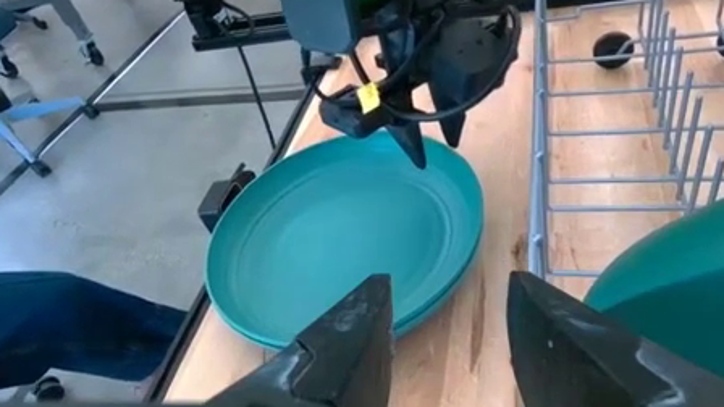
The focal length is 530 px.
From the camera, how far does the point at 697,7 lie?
2.092 ft

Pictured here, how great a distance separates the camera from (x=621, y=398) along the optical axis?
5.9cm

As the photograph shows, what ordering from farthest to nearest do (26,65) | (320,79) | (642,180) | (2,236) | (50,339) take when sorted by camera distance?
(26,65) > (2,236) > (50,339) > (320,79) > (642,180)

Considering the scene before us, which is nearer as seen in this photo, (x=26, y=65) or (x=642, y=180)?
(x=642, y=180)

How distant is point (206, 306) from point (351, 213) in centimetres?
16.0

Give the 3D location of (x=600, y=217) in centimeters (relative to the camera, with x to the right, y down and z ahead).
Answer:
(20.9, 1.2, 44.5)

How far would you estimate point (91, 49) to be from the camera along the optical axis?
9.141 ft

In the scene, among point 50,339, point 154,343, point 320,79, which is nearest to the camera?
point 320,79

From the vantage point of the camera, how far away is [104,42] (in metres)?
3.038

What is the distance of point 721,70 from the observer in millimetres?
539

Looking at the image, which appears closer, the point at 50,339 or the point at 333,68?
the point at 333,68

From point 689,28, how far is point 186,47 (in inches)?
103.15

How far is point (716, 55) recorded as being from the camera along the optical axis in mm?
559

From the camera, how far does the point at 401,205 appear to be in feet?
1.618

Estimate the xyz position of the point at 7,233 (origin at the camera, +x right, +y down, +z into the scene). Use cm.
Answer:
(-128.4, 10.9, 198.3)

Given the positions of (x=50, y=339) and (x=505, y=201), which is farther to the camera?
(x=50, y=339)

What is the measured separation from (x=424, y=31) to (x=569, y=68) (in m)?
0.313

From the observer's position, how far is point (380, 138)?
0.525 metres

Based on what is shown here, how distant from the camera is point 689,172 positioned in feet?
1.491

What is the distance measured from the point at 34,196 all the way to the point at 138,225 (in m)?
0.605

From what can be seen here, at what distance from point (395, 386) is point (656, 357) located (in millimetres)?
337

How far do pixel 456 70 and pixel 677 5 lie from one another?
1.546ft

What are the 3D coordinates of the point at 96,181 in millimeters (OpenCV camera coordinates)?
(-1018, -84, 2085)
